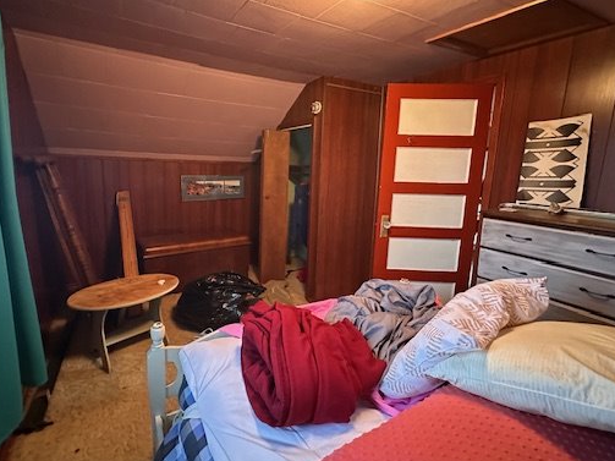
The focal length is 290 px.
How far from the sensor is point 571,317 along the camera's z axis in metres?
1.78

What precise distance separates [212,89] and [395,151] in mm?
1697

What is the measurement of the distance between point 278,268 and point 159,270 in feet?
4.24

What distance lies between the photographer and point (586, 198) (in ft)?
6.90

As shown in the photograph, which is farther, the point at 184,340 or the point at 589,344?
the point at 184,340

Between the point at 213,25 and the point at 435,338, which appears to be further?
the point at 213,25

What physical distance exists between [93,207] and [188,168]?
106 centimetres

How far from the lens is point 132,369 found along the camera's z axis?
6.09 feet

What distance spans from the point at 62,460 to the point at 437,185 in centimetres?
280

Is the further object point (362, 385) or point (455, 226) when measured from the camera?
point (455, 226)

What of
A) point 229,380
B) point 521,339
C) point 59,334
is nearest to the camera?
point 521,339

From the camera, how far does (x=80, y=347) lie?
6.54 feet

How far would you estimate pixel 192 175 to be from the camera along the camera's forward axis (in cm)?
322

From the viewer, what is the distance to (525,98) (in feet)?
7.46

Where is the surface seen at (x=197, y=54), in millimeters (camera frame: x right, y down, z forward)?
(-864, -1373, 2090)

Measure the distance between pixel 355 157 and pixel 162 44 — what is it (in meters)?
1.92

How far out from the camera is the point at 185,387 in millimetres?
1075

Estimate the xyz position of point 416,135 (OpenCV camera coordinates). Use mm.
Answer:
(824, -754, 2335)

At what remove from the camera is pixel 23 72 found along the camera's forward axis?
6.04 ft

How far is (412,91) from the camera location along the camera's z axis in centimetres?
226

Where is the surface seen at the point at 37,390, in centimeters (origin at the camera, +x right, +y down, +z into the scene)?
(-151, 89, 150)

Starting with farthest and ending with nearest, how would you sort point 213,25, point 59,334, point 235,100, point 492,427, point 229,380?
1. point 235,100
2. point 59,334
3. point 213,25
4. point 229,380
5. point 492,427

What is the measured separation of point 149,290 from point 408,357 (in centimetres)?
183
